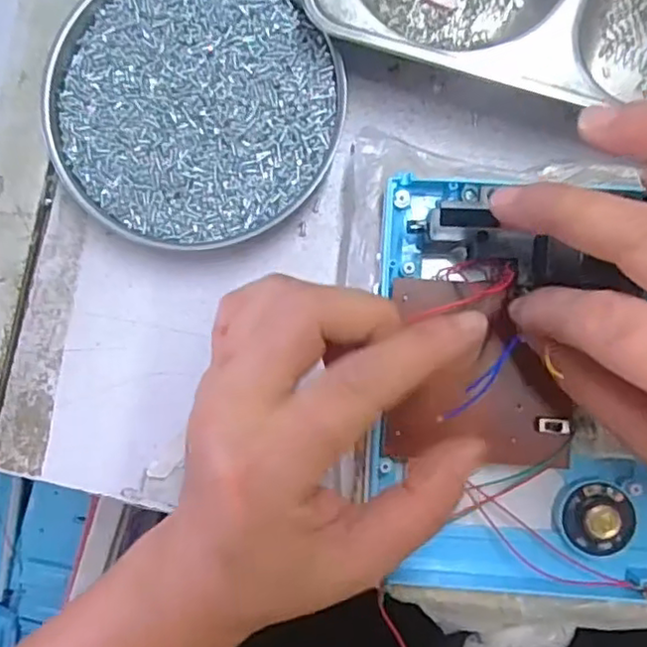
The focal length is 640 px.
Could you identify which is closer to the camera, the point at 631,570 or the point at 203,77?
the point at 631,570

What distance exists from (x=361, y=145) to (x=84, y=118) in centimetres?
13.1

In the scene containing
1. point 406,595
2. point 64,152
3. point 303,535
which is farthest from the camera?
point 64,152

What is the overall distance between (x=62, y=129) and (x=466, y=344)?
8.52 inches

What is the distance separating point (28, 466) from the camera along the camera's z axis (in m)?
0.310

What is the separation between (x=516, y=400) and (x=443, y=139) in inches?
5.14

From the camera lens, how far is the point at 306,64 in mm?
294

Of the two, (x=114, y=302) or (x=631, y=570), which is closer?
(x=631, y=570)

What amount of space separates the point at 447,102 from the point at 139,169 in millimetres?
150

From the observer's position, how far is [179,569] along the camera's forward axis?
22.5cm

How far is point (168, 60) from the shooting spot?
0.300 m

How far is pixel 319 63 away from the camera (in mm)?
291

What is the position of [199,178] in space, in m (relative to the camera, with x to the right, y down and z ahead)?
(-0.058, -0.068, 0.300)

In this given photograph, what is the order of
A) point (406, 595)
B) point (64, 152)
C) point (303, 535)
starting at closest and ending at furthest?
point (303, 535)
point (406, 595)
point (64, 152)

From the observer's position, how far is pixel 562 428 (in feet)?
0.833

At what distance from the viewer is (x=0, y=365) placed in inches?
12.15

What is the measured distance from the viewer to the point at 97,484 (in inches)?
12.11

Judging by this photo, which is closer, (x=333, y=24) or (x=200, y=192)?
(x=333, y=24)

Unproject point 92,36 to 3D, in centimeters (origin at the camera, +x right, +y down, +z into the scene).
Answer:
(-10.9, -13.5, 29.9)

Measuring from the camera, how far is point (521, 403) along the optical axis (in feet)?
0.857

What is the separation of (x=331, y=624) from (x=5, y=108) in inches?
12.66

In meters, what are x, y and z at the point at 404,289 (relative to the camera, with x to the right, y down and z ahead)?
(0.033, -0.014, 0.262)

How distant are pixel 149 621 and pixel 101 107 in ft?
0.733
